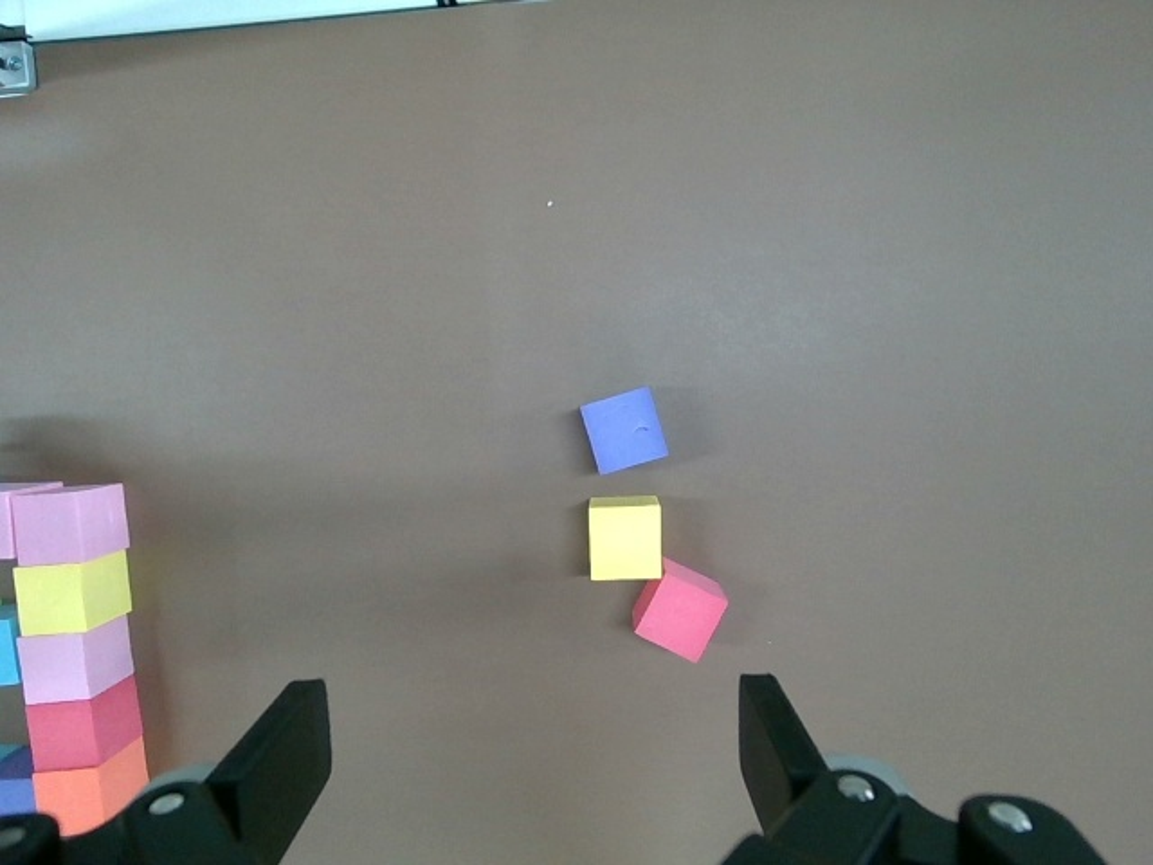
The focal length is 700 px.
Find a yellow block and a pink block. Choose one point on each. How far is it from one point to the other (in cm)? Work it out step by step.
Yellow block: at (626, 521), depth ≈ 58.1 cm
Pink block: at (678, 611), depth ≈ 58.9 cm
Offset in the image plane ≈ 8.9 cm
Depth offset = 58.9 - 58.1 = 0.8 cm
Total distance = sqrt(offset in the image plane^2 + depth offset^2) = sqrt(8.9^2 + 0.8^2) = 8.9 cm
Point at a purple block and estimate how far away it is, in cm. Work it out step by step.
Pixel: (65, 667)
Opposite edges: (70, 634), (83, 698)
Span in the image = sqrt((83 - 70)^2 + (698 - 634)^2) = 65 px
True span ≈ 5.8 cm
Depth = focal length * true span / span in the image = 700 * 5.8 / 65 = 62.5 cm
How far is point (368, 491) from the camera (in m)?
0.649
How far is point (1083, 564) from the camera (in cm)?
61.8
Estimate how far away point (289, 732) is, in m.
0.128
